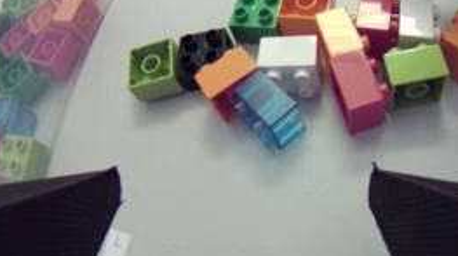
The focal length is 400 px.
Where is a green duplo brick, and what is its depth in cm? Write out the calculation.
Location: (152, 60)
Endpoints: (127, 75), (175, 66)
Size in the image = √((175 - 127)² + (75 - 66)²) = 49 px
True size ≈ 3.2 cm
Depth = focal length · true size / size in the image = 400 · 3.2 / 49 = 26.1 cm
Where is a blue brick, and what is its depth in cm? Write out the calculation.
Location: (265, 105)
Endpoints: (242, 80), (293, 138)
Size in the image = √((293 - 242)² + (138 - 80)²) = 77 px
True size ≈ 4.1 cm
Depth = focal length · true size / size in the image = 400 · 4.1 / 77 = 21.3 cm
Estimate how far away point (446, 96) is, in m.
0.205
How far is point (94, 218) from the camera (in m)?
0.087
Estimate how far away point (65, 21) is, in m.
0.267
